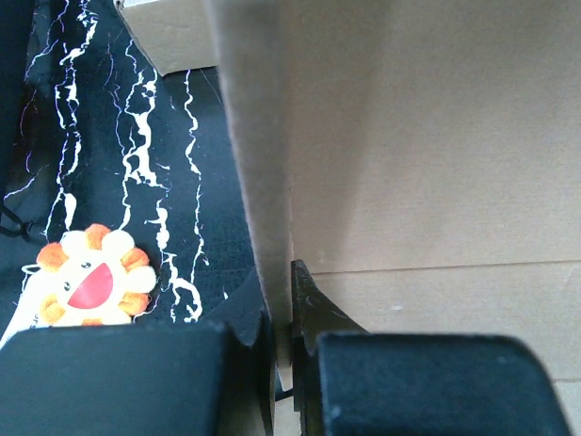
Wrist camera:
**Question:** Which one is closer to the lens, pixel x=411, y=242 or pixel x=471, y=348, in this image?
[A] pixel x=471, y=348 [B] pixel x=411, y=242
**Answer:** [A]

**Question:** Pixel x=187, y=288 is how far from the camera?
[A] 0.23 m [B] 0.06 m [C] 0.43 m [D] 0.12 m
**Answer:** [A]

**Question:** Give the depth of pixel x=416, y=262 relative to the camera.
[A] 0.93 m [B] 0.42 m [C] 0.19 m
**Answer:** [C]

**Question:** Which object lies further away from the lens, pixel x=25, y=300 or pixel x=132, y=47?
[A] pixel x=132, y=47 [B] pixel x=25, y=300
**Answer:** [A]

**Question:** Is the separation between pixel x=459, y=273 and the camera under 0.4 m?
[A] No [B] Yes
**Answer:** [B]

**Question:** Please determine how far apart pixel x=411, y=242 and pixel x=187, y=288 are.
[A] 1.37 m [B] 0.14 m [C] 0.29 m [D] 0.63 m
**Answer:** [B]

